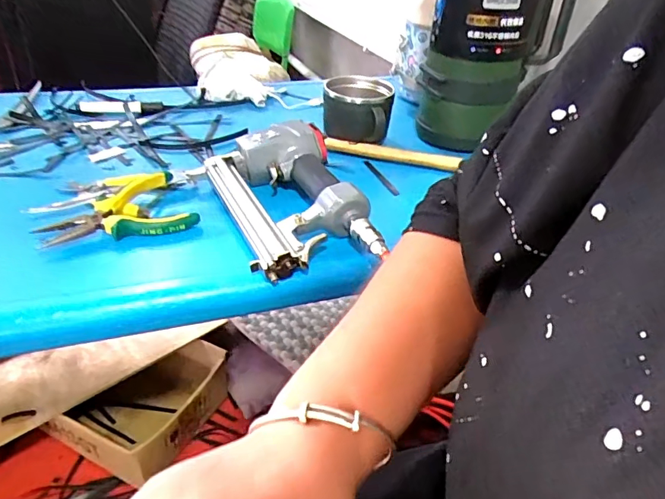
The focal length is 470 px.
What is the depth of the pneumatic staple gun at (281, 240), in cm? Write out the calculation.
Edge pixels: (244, 135), (306, 267)
Physical span ≈ 16.3 cm
Apparent span = sqrt((306 - 244)^2 + (267 - 135)^2) = 146 px
Depth = focal length * physical span / apparent span = 470 * 16.3 / 146 = 52.5 cm
